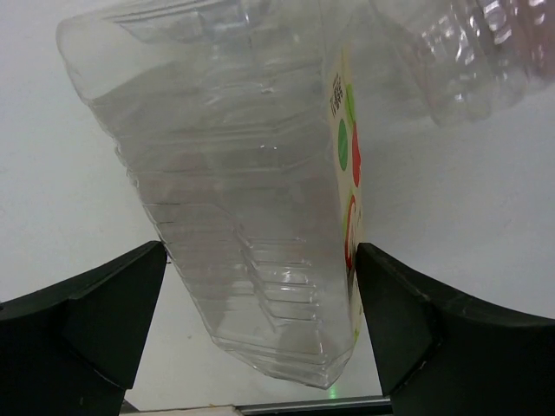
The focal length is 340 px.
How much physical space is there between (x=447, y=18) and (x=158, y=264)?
6.20 inches

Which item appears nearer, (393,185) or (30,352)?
(30,352)

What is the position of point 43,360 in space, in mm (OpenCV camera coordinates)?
(-49, 33, 73)

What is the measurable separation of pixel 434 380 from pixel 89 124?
198 millimetres

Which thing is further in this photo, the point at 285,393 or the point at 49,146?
the point at 285,393

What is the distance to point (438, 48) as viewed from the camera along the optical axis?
0.479 feet

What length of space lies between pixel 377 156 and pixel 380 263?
3.30 inches

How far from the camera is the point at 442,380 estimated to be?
7.1 cm

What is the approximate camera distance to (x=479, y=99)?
0.16 m

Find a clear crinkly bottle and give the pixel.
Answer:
[243, 191]

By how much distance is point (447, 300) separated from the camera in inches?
3.21

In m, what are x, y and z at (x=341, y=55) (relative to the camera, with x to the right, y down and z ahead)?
(0.030, -0.066, 0.143)

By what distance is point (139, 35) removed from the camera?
0.15m

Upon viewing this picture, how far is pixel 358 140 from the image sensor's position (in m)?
0.17

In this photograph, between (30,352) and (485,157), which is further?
(485,157)

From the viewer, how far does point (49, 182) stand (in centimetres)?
21.7

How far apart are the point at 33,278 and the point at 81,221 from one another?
0.10 metres

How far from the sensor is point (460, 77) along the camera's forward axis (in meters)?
0.15
